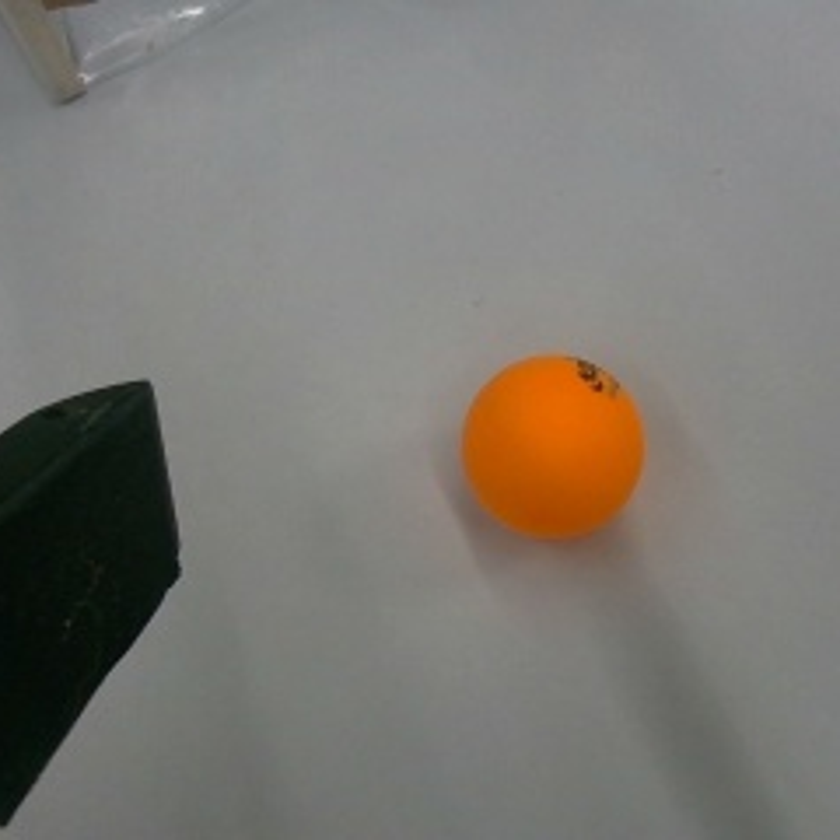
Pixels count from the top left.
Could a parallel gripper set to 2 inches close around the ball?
yes

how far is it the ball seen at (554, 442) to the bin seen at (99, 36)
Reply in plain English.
Straight line: 8.8 inches.

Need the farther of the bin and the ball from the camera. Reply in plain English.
The bin lies farther out.

